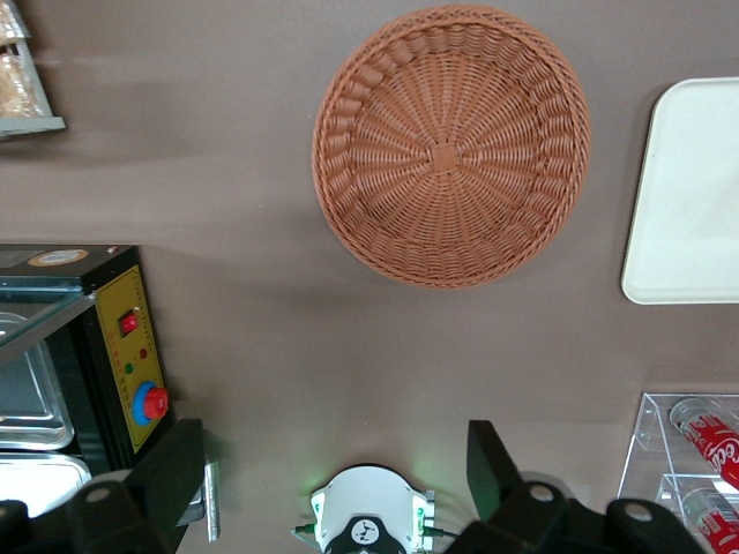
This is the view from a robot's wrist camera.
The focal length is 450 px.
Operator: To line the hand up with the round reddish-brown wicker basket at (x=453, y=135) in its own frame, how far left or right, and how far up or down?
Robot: Aligning the claw with the round reddish-brown wicker basket at (x=453, y=135) in the gripper frame takes 106 mm right and 160 mm up.
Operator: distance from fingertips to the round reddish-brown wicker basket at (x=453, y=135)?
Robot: About 421 mm from the round reddish-brown wicker basket at (x=453, y=135).
